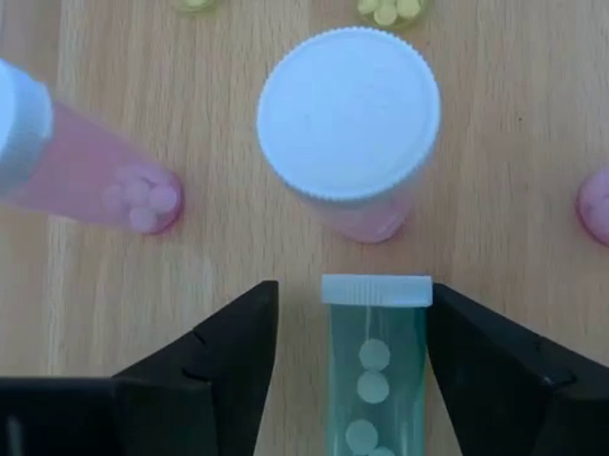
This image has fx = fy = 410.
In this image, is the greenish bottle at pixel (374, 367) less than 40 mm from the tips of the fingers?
Yes.

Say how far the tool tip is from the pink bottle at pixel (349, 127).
6 cm away.

